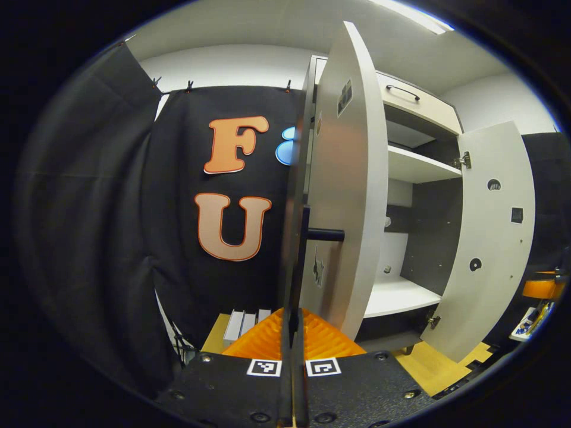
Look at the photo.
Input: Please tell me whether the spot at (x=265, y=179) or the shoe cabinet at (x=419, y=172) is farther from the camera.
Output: Out of the spot at (x=265, y=179) and the shoe cabinet at (x=419, y=172), the one further from the camera is the spot at (x=265, y=179).
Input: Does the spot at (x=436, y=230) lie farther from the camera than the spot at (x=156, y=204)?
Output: No
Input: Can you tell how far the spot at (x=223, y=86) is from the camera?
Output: The spot at (x=223, y=86) has a depth from the camera of 0.369 metres.
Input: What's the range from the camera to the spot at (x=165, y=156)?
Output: Seen from the camera, the spot at (x=165, y=156) lies at a depth of 0.346 metres.
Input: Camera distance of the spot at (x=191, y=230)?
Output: Along the camera's viewing axis, the spot at (x=191, y=230) is 0.365 metres out.
